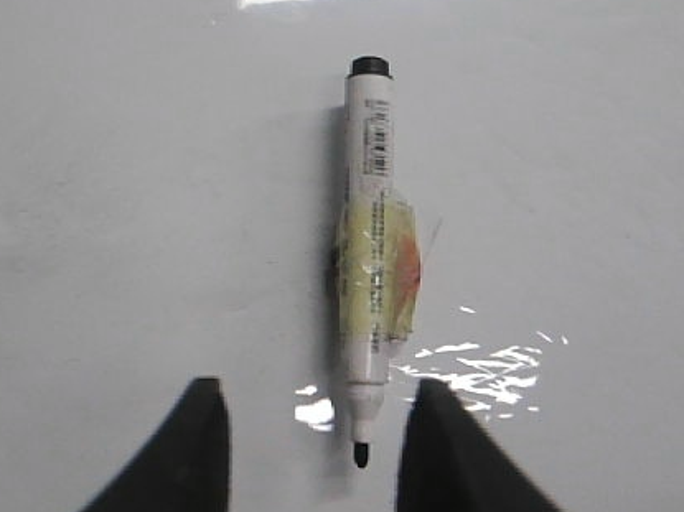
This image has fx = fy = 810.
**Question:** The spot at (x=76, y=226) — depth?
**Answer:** 267 millimetres

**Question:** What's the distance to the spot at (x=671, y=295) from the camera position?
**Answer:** 298 millimetres

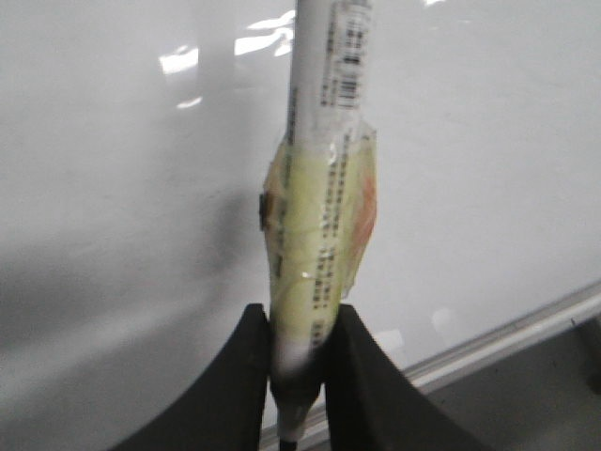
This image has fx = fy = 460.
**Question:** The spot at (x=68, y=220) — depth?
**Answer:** 142 millimetres

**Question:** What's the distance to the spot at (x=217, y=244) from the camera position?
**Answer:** 161 millimetres

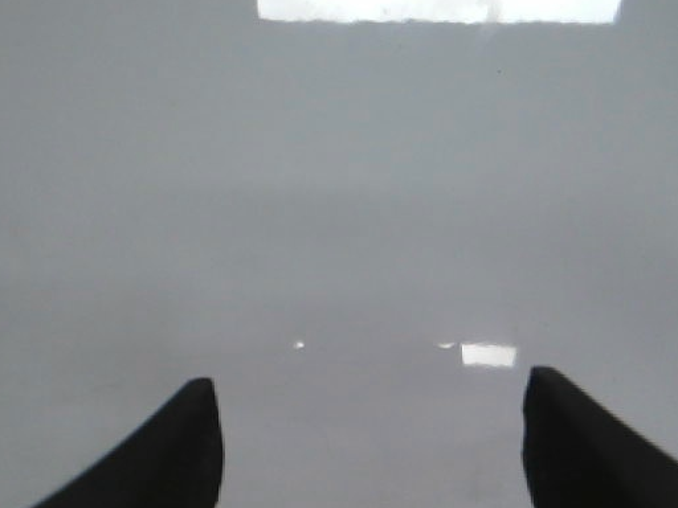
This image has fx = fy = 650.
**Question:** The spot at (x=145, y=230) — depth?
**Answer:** 308 millimetres

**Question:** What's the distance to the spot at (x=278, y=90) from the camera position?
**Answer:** 306 millimetres

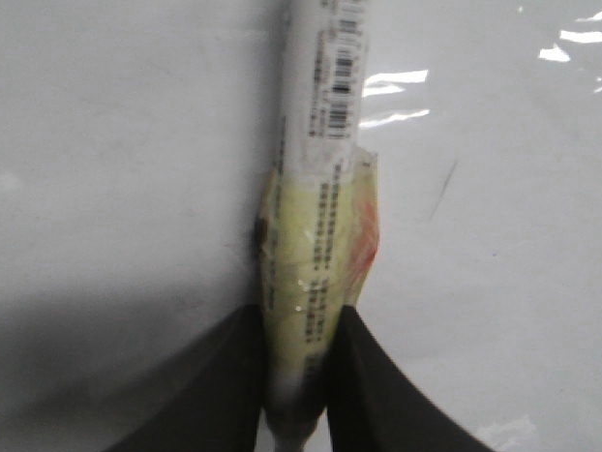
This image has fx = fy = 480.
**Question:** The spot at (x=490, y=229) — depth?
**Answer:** 130 millimetres

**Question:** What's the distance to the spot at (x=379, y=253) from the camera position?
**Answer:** 125 millimetres

